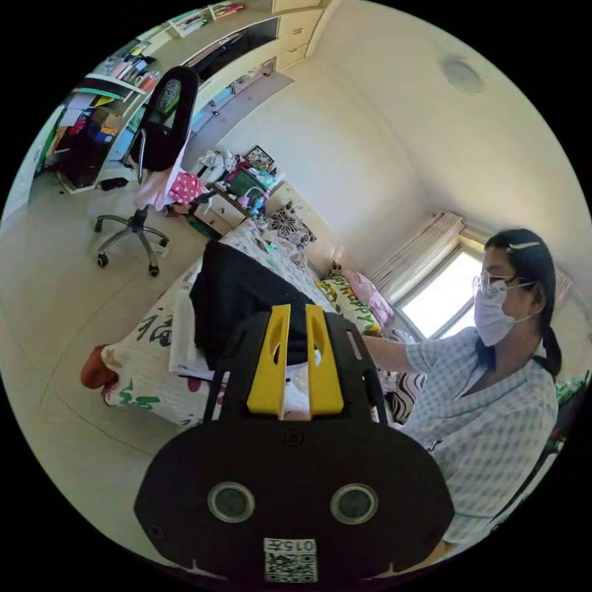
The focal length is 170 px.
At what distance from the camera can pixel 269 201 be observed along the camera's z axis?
6.886 ft

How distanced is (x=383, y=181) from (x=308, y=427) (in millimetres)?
3230

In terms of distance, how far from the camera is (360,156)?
1944 millimetres

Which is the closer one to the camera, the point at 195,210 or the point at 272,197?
the point at 195,210

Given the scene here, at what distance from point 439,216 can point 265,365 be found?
3605 millimetres

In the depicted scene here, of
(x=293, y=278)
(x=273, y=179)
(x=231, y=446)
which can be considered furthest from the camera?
(x=273, y=179)

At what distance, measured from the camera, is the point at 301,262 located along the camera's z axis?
204.9cm

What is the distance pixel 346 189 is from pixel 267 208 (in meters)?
1.241

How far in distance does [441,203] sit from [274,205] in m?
3.000

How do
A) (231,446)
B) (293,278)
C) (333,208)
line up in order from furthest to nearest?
(333,208), (293,278), (231,446)

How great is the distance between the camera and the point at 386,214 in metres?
2.526

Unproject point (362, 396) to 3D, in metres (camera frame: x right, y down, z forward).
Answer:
(0.026, 0.039, 0.062)

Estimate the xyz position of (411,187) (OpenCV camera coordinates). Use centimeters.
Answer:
(198.9, -201.7, 225.2)

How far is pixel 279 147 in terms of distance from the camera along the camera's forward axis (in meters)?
1.777

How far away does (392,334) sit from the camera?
1.708 metres

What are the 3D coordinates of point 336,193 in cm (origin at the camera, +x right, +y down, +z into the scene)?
(56.5, -163.3, 225.6)

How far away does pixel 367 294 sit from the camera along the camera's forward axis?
2037 mm

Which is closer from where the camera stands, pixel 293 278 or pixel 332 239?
pixel 293 278

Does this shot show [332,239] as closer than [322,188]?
No

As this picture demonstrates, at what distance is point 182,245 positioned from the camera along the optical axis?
4.388ft

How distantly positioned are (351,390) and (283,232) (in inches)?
87.37

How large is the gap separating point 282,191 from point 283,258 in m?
1.116

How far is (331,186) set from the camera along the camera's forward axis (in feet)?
7.187
